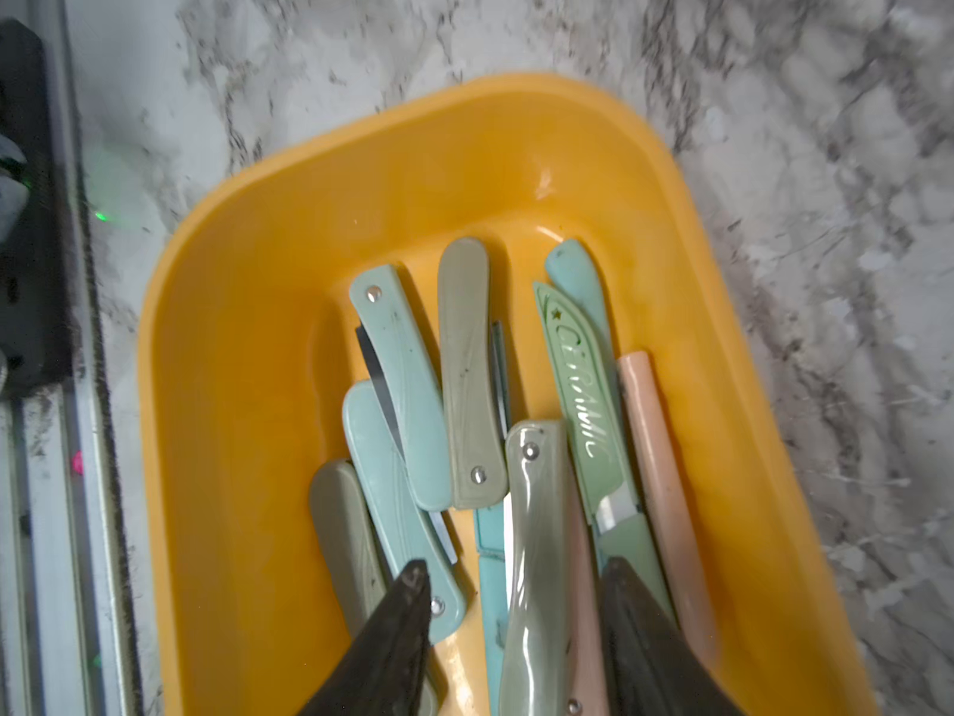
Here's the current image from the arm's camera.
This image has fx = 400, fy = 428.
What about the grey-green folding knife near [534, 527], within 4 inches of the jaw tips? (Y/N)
Y
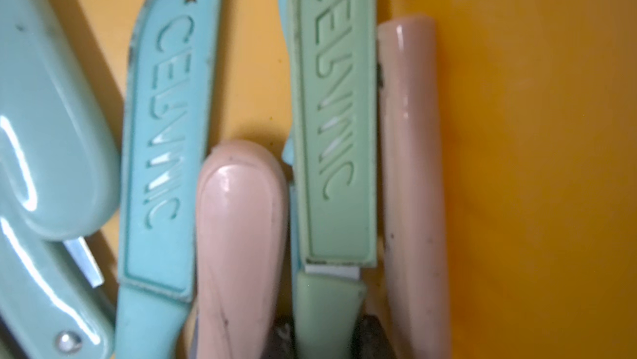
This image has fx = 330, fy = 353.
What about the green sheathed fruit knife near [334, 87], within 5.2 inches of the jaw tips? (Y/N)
Y
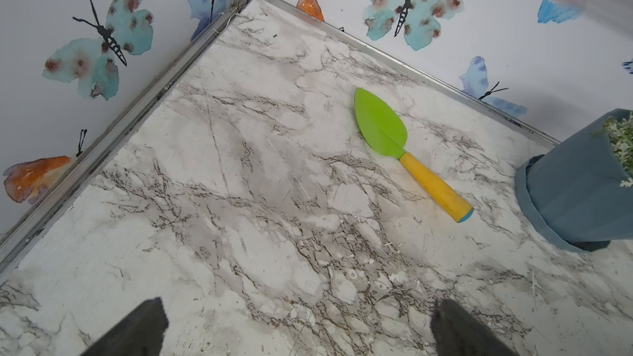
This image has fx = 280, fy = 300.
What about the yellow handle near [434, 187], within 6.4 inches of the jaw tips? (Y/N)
N
